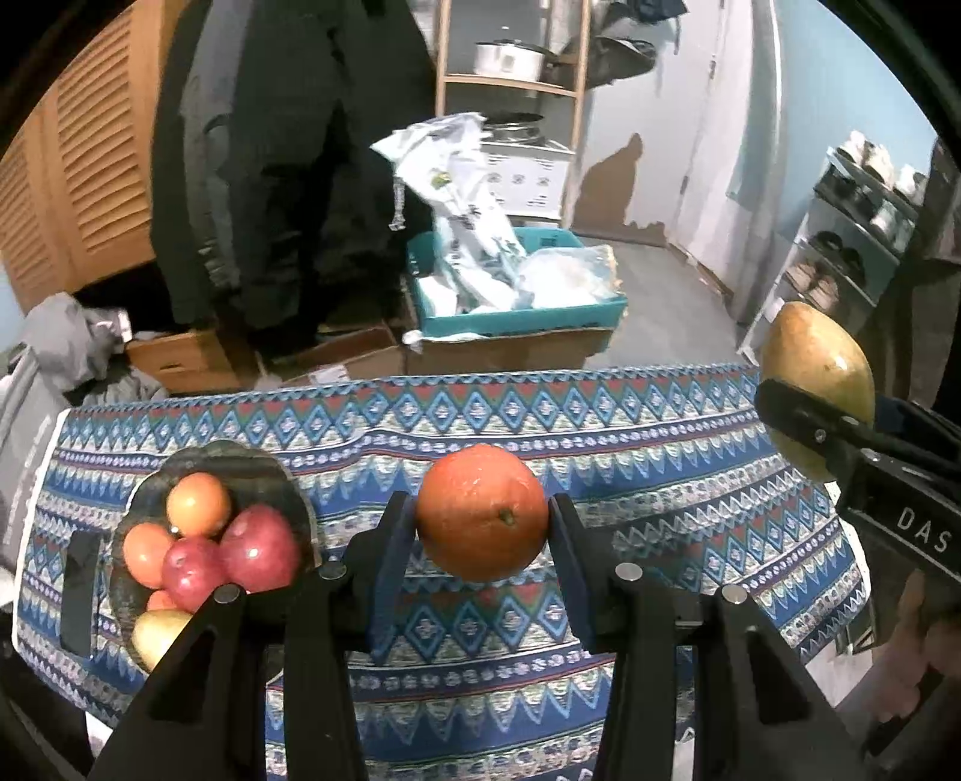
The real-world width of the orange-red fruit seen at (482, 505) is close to 4.1 centimeters.
